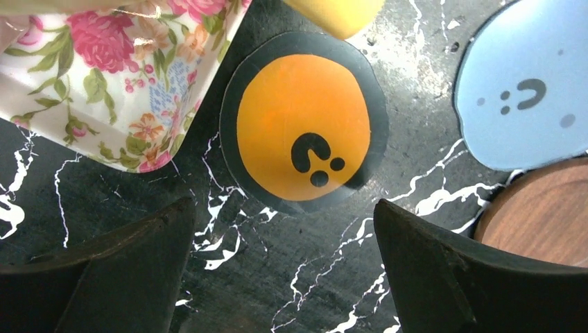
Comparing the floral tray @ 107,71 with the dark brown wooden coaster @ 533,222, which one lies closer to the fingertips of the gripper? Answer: the floral tray
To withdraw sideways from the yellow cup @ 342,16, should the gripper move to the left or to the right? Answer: left
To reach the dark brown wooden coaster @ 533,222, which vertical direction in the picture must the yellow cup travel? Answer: down
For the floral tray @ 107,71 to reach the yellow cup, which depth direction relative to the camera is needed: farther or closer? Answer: closer
